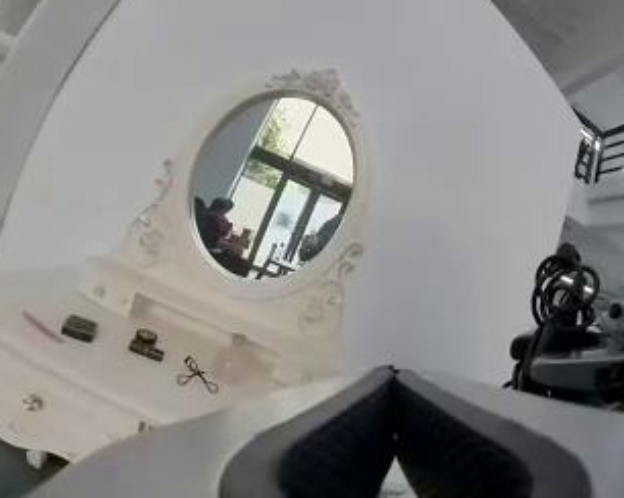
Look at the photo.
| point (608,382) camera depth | 17.6 centimeters |
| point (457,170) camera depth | 91.8 centimeters |
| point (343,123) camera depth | 88.5 centimeters |
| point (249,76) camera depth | 87.7 centimeters |
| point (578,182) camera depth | 255.9 centimeters |
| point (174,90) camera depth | 87.9 centimeters |
